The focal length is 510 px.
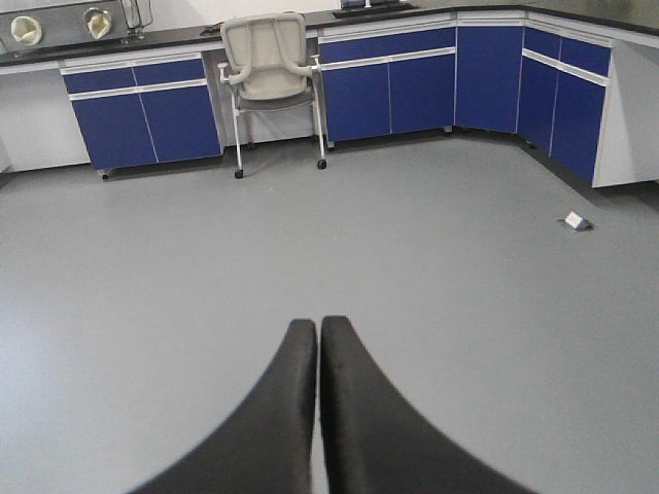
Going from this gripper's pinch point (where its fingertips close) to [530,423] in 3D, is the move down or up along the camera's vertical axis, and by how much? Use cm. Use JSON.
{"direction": "down", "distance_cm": 46.2}

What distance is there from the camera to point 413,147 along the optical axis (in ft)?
10.027

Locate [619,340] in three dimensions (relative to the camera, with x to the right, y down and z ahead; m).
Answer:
(0.869, 0.337, 1.471)

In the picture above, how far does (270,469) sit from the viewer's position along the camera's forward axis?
62 mm

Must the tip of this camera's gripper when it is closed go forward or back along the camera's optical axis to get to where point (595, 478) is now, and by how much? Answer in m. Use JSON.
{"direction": "forward", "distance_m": 0.990}

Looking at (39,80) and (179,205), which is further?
(39,80)

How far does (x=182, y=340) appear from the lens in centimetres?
168.3

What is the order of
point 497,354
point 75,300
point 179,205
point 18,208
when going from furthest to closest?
1. point 18,208
2. point 179,205
3. point 75,300
4. point 497,354

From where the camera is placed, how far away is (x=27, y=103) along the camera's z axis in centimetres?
315.7

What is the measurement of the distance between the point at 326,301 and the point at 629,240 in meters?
1.167

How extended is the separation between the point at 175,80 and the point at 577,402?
2473 mm

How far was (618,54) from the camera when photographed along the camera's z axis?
6.315 ft

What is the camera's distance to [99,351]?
168.3 cm

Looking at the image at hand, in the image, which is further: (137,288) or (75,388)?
(137,288)

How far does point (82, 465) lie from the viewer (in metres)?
1.285

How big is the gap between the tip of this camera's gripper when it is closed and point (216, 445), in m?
0.053

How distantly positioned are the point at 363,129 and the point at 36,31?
6.243 feet

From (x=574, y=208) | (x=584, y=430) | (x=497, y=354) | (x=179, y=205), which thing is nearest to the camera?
(x=584, y=430)

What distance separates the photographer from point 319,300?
1798 mm

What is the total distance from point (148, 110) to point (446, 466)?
10.148 feet

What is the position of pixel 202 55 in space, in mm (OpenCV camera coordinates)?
(-636, -931, 2814)

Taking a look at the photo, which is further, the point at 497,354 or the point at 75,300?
the point at 75,300

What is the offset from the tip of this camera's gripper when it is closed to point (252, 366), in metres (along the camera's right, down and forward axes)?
(-0.195, 0.403, 1.410)

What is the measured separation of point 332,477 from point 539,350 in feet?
5.129

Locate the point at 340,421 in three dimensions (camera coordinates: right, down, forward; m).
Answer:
(0.003, 0.030, 0.077)

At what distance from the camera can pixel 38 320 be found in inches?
74.07

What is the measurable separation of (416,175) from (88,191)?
190.1 centimetres
